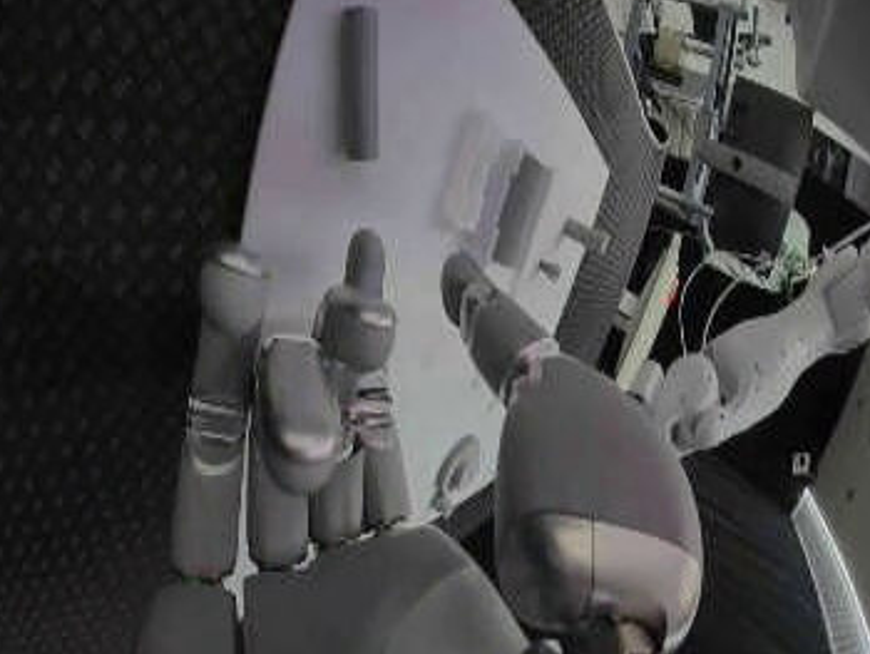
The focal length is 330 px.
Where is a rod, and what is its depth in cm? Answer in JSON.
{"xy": [359, 83], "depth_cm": 11.6}
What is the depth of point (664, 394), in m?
0.391
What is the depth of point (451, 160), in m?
0.182
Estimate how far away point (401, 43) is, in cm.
13.4
